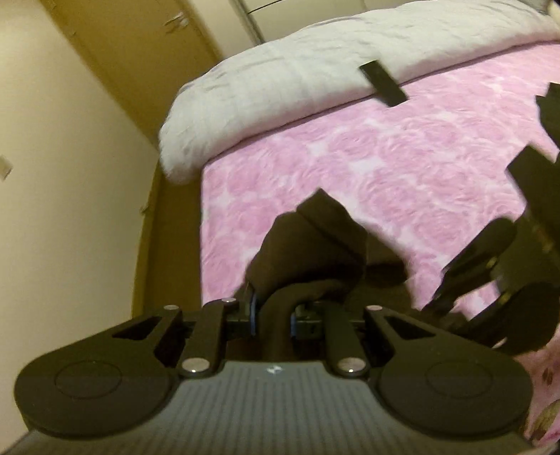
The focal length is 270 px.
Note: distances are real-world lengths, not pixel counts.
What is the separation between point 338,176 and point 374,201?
0.373 ft

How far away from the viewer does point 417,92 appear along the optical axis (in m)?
0.647

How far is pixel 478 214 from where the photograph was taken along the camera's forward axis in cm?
39.1

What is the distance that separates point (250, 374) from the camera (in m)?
0.060

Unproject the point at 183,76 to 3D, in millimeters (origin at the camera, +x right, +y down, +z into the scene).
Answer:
(-769, -1207, 1735)

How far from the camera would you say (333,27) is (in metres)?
0.814

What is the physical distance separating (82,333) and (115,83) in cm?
182.5

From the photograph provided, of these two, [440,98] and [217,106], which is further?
[217,106]

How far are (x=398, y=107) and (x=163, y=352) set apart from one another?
78.5 centimetres

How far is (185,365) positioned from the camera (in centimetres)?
6.1

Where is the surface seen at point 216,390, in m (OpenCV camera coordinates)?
(-0.015, 0.040, 0.053)

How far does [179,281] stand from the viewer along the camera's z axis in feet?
4.784

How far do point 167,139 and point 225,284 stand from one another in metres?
0.578

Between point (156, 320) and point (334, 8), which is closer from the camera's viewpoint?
point (156, 320)

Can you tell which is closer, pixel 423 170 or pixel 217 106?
pixel 423 170

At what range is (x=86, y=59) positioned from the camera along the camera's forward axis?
50.60 inches

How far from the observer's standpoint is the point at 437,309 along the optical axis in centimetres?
26.6
